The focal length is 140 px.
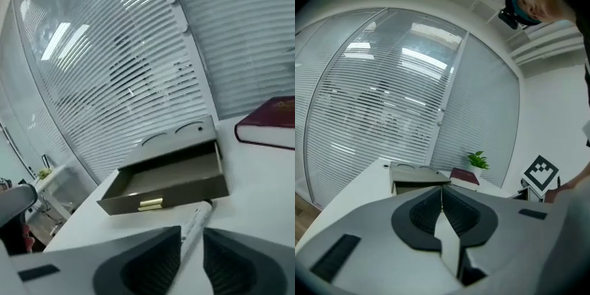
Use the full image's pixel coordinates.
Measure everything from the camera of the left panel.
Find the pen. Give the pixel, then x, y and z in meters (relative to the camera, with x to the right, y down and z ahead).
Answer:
(200, 214), at (0.059, 0.081, 0.149)

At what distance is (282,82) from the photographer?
282 mm

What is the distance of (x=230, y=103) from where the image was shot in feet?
1.35

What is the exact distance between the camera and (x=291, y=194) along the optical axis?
0.10m

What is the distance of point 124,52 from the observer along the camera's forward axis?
1.738 feet

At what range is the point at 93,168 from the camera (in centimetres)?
108.6

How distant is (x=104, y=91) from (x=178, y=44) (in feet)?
1.30

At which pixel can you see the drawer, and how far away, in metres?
[168,176], 0.281 metres

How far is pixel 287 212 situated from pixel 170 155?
0.29 meters

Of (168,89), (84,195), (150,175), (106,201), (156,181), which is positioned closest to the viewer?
(106,201)

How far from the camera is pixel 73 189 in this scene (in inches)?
63.56

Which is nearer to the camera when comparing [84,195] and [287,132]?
[287,132]

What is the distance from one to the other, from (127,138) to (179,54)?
459 millimetres

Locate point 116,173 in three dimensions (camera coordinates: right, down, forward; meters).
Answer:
(-0.098, 0.080, 0.463)

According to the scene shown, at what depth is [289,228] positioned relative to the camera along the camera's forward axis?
77 mm

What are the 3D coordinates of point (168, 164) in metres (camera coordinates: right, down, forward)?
(0.047, 0.039, 0.322)

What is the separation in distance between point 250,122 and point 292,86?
0.903 feet

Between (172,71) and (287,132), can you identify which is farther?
(172,71)

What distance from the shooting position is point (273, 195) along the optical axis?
0.12 m
